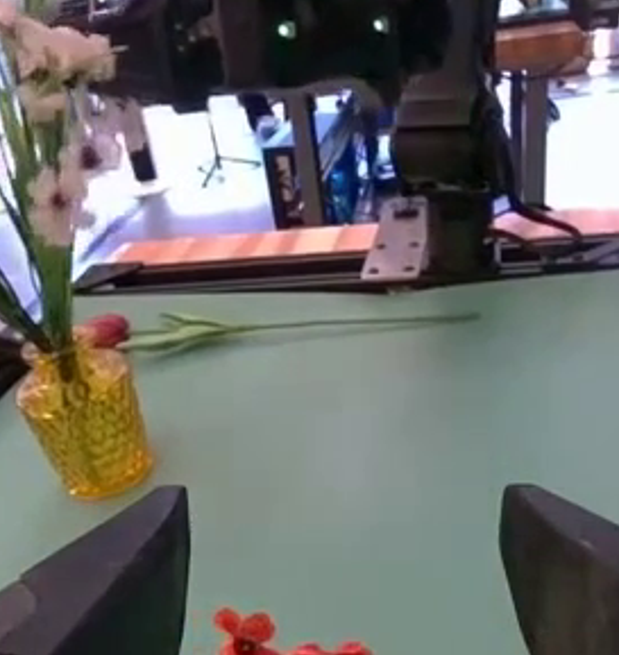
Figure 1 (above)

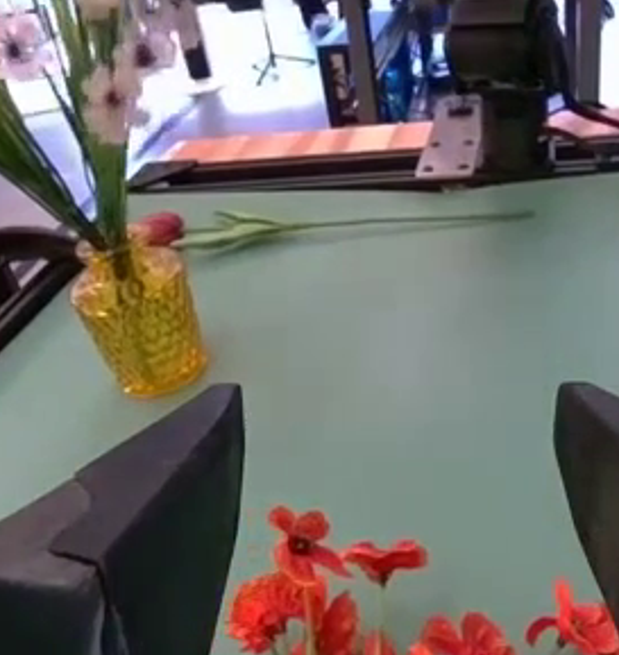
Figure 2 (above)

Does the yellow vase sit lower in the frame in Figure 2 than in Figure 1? no
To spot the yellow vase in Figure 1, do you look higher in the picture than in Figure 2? no
